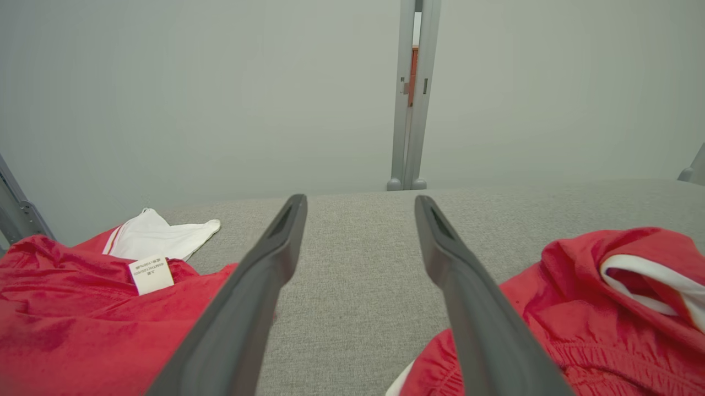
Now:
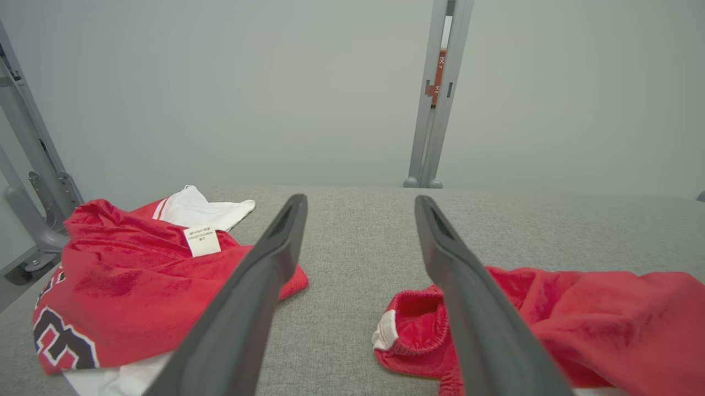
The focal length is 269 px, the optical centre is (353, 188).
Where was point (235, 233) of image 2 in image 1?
[196, 259]
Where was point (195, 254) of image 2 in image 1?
[142, 292]
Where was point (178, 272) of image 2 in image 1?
[122, 315]
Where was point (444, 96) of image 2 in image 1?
[421, 93]
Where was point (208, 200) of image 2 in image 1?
[169, 223]
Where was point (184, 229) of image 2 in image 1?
[130, 262]
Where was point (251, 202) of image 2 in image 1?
[216, 222]
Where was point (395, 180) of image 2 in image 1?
[376, 183]
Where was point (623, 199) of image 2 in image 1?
[608, 187]
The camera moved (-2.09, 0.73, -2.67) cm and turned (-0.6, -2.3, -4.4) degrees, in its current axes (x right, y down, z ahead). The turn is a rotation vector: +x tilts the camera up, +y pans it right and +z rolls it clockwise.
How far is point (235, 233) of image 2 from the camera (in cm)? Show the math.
Match in image 1: (196, 259)
Lens distortion: small
Corrected for the turn = (196, 259) rotated by (0.6, 2.3, 4.4) degrees = (206, 243)
Disparity in x = 206 − 235 = -29 px
Pixels from centre = 206 − 353 = -147 px
Depth = (focal length × move right − pixels from centre × move ahead) / disparity = (269 × (-2.09) − (-147) × (-2.67)) / (-29) = (-562.21 − 392.49) / (-29) = -954.7 / (-29) = 32.9 cm
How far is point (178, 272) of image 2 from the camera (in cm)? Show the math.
Match in image 1: (122, 315)
Lens distortion: too large to triangulate
Depth ≈ 22.4 cm
